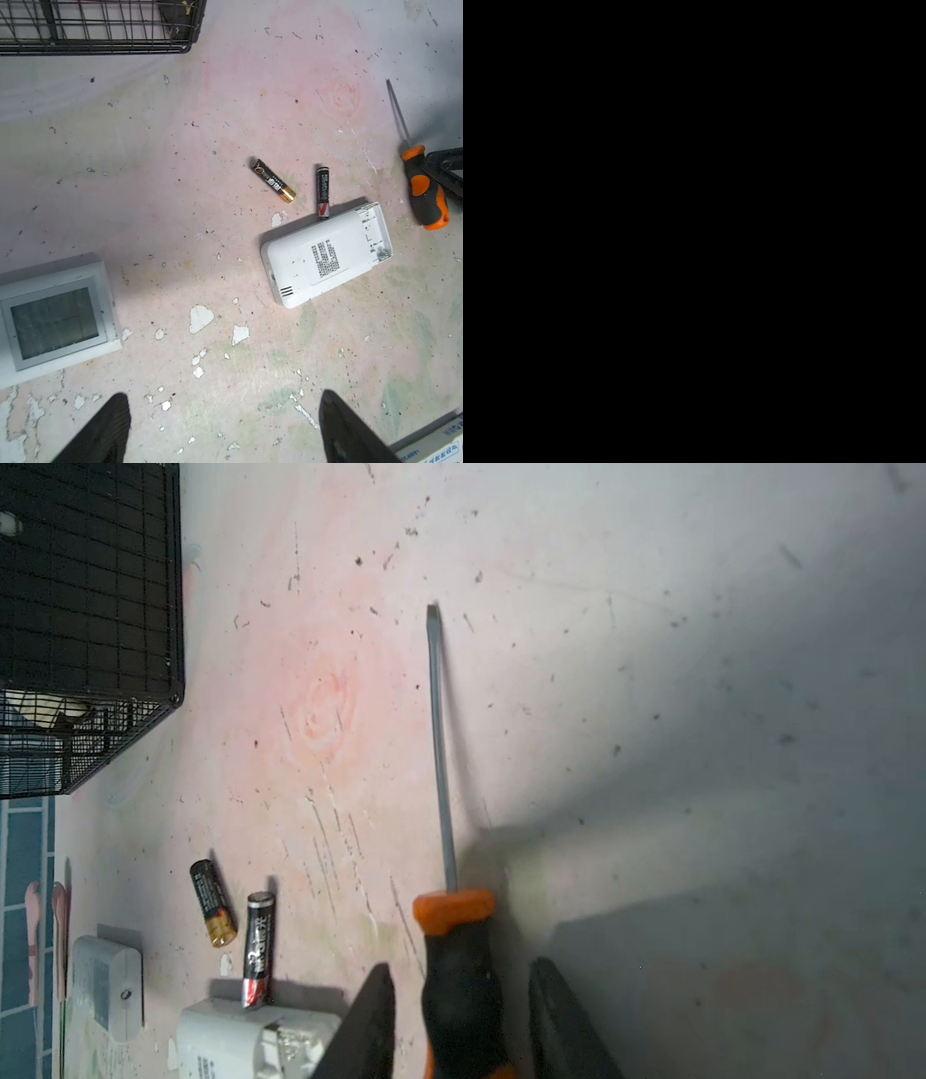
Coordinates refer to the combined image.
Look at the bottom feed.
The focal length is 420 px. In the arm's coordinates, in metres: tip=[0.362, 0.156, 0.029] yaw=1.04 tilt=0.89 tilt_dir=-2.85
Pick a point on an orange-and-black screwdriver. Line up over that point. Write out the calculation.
Orange-and-black screwdriver: pixel (453, 986)
Where the gripper would land: (451, 984)
Gap right in the picture: about 0.001 m
Gap up in the picture: about 0.000 m
Picture right, in the arm's axes = (cos(yaw), sin(yaw)) = (cos(1.04), sin(1.04)) = (0.506, 0.862)
Picture up, in the arm's axes = (-sin(yaw), cos(yaw)) = (-0.862, 0.506)
Move = gap right * picture right + gap up * picture up = 0.001 * (0.506, 0.862) + 0.000 * (-0.862, 0.506) = (0.001, 0.001) m
Goal = tip + move = (0.362, 0.156) + (0.001, 0.001) = (0.363, 0.157) m
Distance to move = sqrt(0.001^2 + 0.001^2) = 0.001 m
Already lined up (within 0.02 m)? 0.001 < 0.02, so yes
